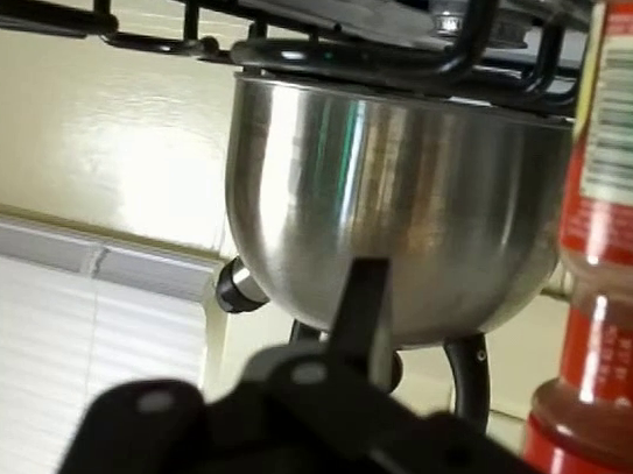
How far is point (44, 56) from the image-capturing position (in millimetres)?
1183

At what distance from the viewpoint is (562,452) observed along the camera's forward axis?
16.6cm

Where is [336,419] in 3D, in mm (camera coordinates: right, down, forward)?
(3, 22, 106)

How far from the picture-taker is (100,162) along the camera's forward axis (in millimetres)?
1136

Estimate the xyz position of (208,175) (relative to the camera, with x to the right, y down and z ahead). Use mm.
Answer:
(-126, -75, 1051)

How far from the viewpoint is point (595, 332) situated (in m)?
0.165

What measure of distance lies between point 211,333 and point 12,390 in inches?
12.87

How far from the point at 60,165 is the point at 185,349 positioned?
31.7 cm

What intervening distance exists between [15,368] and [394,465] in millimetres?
1160

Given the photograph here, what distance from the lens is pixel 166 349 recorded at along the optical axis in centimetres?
104.8

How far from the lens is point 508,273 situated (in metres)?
0.421

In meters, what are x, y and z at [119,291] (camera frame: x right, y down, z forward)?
(-0.230, 0.064, 1.081)

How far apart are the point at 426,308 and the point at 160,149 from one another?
72.3 cm

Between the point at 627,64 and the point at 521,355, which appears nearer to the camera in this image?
the point at 627,64

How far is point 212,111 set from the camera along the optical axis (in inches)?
41.23

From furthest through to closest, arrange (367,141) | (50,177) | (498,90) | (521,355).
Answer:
1. (50,177)
2. (521,355)
3. (367,141)
4. (498,90)

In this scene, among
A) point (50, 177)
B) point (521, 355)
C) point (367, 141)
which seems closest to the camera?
point (367, 141)

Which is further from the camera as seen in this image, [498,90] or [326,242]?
[326,242]

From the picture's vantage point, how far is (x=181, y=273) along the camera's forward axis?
1.031m

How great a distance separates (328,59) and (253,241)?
9.80 inches

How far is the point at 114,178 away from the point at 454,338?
0.770 metres

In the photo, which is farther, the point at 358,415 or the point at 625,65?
the point at 625,65

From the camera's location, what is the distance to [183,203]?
3.508ft
